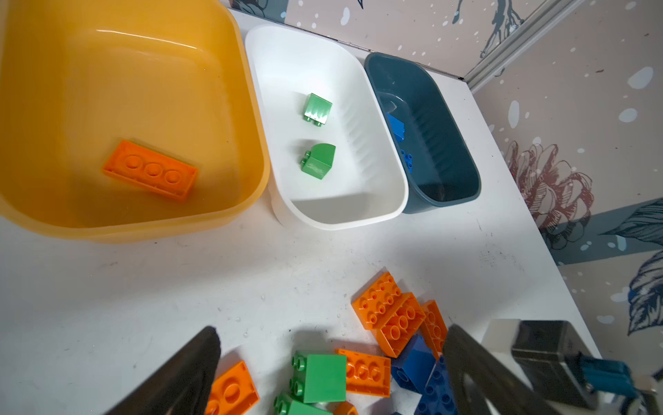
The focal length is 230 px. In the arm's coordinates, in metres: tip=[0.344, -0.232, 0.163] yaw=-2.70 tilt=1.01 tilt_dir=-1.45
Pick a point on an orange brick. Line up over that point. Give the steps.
Orange brick: at (369, 369)
Where the gripper would land: (255, 332)
Offset right in the picture ≈ 0.118 m
Offset up in the picture ≈ -0.033 m
Picture right, in the arm's axes = (cos(yaw), sin(yaw)) = (cos(-2.70), sin(-2.70)) = (-0.904, -0.427)
Picture up, in the arm's axes = (-sin(yaw), cos(yaw)) = (0.427, -0.904)
Move = offset right × picture right + offset up × picture up = 0.118 × (-0.904, -0.427) + (-0.033) × (0.427, -0.904) = (-0.121, -0.021) m
Goal = tip + move = (0.344, -0.232) + (-0.121, -0.021) = (0.223, -0.253) m
Length of the move = √((-0.121)² + (-0.021)²) = 0.123 m
Lined up before moving (within 0.02 m)? 0.123 ≥ 0.02, so no
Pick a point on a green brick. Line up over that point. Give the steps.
Green brick: at (318, 379)
Where the gripper would land: (255, 332)
Offset right in the picture ≈ 0.052 m
Offset up in the picture ≈ -0.033 m
Picture right, in the arm's axes = (cos(yaw), sin(yaw)) = (cos(-2.70), sin(-2.70)) = (-0.904, -0.427)
Picture up, in the arm's axes = (-sin(yaw), cos(yaw)) = (0.427, -0.904)
Move = offset right × picture right + offset up × picture up = 0.052 × (-0.904, -0.427) + (-0.033) × (0.427, -0.904) = (-0.061, 0.008) m
Goal = tip + move = (0.344, -0.232) + (-0.061, 0.008) = (0.283, -0.224) m
Length of the move = √((-0.061)² + 0.008²) = 0.062 m
Lined up before moving (within 0.02 m)? 0.062 ≥ 0.02, so no
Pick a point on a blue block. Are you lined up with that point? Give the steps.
Blue block: at (413, 365)
Where the gripper would land: (255, 332)
Offset right in the picture ≈ 0.159 m
Offset up in the picture ≈ -0.030 m
Picture right, in the arm's axes = (cos(yaw), sin(yaw)) = (cos(-2.70), sin(-2.70)) = (-0.904, -0.427)
Picture up, in the arm's axes = (-sin(yaw), cos(yaw)) = (0.427, -0.904)
Move = offset right × picture right + offset up × picture up = 0.159 × (-0.904, -0.427) + (-0.030) × (0.427, -0.904) = (-0.157, -0.041) m
Goal = tip + move = (0.344, -0.232) + (-0.157, -0.041) = (0.187, -0.273) m
Length of the move = √((-0.157)² + (-0.041)²) = 0.162 m
Lined up (within 0.02 m)? 0.162 ≥ 0.02, so no
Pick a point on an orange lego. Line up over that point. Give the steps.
Orange lego: at (134, 165)
Where the gripper would land: (255, 332)
Offset right in the picture ≈ -0.124 m
Offset up in the picture ≈ 0.124 m
Picture right, in the arm's axes = (cos(yaw), sin(yaw)) = (cos(-2.70), sin(-2.70)) = (-0.904, -0.427)
Picture up, in the arm's axes = (-sin(yaw), cos(yaw)) = (0.427, -0.904)
Move = offset right × picture right + offset up × picture up = -0.124 × (-0.904, -0.427) + 0.124 × (0.427, -0.904) = (0.165, -0.059) m
Goal = tip + move = (0.344, -0.232) + (0.165, -0.059) = (0.509, -0.291) m
Length of the move = √(0.165² + (-0.059)²) = 0.175 m
Lined up before moving (within 0.02 m)? 0.175 ≥ 0.02, so no
